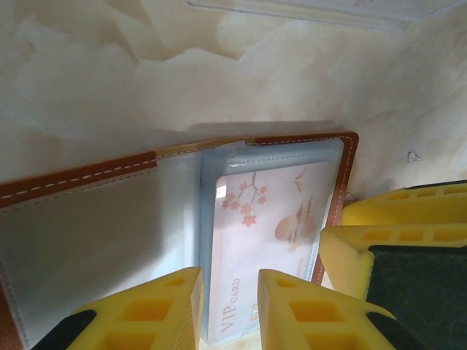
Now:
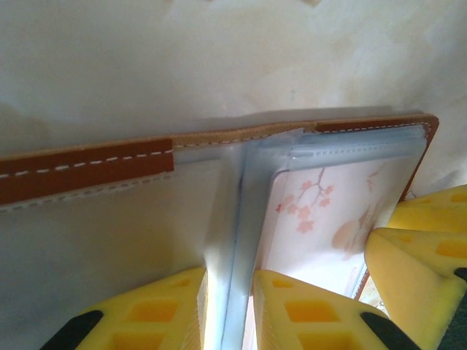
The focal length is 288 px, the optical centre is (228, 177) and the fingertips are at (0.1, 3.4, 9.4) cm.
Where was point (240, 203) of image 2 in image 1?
[201, 200]
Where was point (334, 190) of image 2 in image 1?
[267, 190]
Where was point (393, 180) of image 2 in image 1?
[318, 182]
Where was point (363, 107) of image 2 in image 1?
[288, 126]
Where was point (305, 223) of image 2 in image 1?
[248, 217]
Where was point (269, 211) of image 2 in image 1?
[217, 207]
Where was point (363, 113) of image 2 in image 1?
[289, 130]
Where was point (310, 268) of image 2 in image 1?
[260, 257]
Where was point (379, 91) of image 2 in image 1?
[299, 114]
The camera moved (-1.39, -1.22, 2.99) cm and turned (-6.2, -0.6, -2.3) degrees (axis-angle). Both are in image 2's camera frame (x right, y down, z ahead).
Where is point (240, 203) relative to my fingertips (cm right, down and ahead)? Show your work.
In image 1: (201, 200)
Lens distortion: small
Corrected for the turn = (201, 200) rotated by (6.2, 0.6, 2.3) degrees = (204, 168)
Disparity in x = 204 - 240 = -36 px
Pixels from centre = 204 - 228 = -24 px
Depth = (focal length × move right - pixels from centre × move ahead) / disparity = (288 × (-1.39) - (-24) × 2.99) / (-36) = (-400.32 - (-71.76)) / (-36) = -328.56 / (-36) = 9.1 cm
Right of the camera = (x - centre x) × depth / focal length = (240 - 228) × 9.1 / 288 = 0.4 cm
Down from the camera = (y - centre y) × depth / focal length = (203 - 177) × 9.1 / 288 = 0.8 cm
Offset = (right, down, depth) - fingertips = (0.4, 0.8, 9.1) - (0.1, 3.4, 9.4) = (0.3, -2.6, -0.3) cm
Between the fingers? no
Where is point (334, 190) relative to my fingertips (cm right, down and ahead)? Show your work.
In image 1: (267, 190)
Lens distortion: small
Corrected for the turn = (267, 190) rotated by (6.2, 0.6, 2.3) degrees = (270, 160)
Disparity in x = 270 - 334 = -64 px
Pixels from centre = 270 - 228 = 42 px
Depth = (focal length × move right - pixels from centre × move ahead) / disparity = (288 × (-1.39) - 42 × 2.99) / (-64) = (-400.32 - 125.58) / (-64) = -525.9 / (-64) = 8.2 cm
Right of the camera = (x - centre x) × depth / focal length = (334 - 228) × 8.2 / 288 = 3.0 cm
Down from the camera = (y - centre y) × depth / focal length = (190 - 177) × 8.2 / 288 = 0.4 cm
Offset = (right, down, depth) - fingertips = (3.0, 0.4, 8.2) - (0.1, 3.4, 9.4) = (2.9, -3.0, -1.2) cm
Between the fingers? no
